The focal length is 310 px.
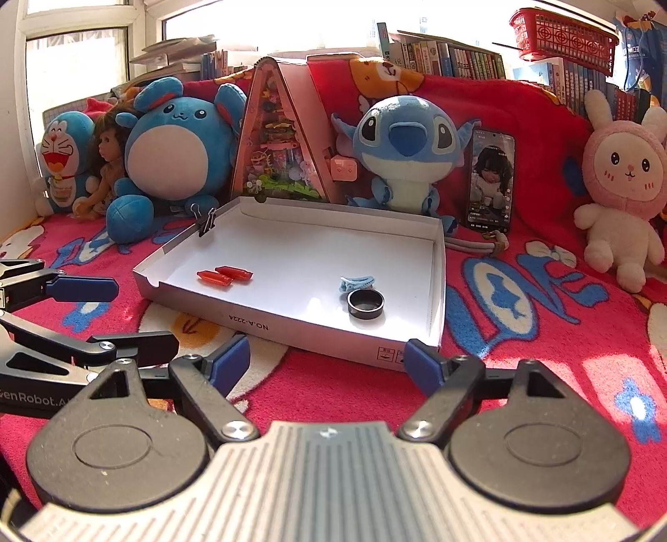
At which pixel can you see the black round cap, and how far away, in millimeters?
(366, 303), 290 millimeters

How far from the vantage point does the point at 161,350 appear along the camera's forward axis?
0.484 feet

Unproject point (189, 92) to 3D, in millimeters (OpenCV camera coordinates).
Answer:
(-240, -299, 438)

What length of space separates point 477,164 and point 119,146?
0.622m

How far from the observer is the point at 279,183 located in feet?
1.489

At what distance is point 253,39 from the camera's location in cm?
63.8

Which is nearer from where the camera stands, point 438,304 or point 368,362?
point 368,362

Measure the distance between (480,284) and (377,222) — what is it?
159 mm

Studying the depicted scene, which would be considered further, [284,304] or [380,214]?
[380,214]

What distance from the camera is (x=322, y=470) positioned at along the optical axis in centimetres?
4.5

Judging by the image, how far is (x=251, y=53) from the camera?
547 millimetres

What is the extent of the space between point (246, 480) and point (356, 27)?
0.791 meters

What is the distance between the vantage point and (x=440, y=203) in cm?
45.5

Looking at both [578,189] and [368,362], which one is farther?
[578,189]

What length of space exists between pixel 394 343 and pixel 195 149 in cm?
39.9

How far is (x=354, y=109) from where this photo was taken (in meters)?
0.461

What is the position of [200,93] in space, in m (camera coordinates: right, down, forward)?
(-0.221, -0.296, 0.442)

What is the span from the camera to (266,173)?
45.8 cm
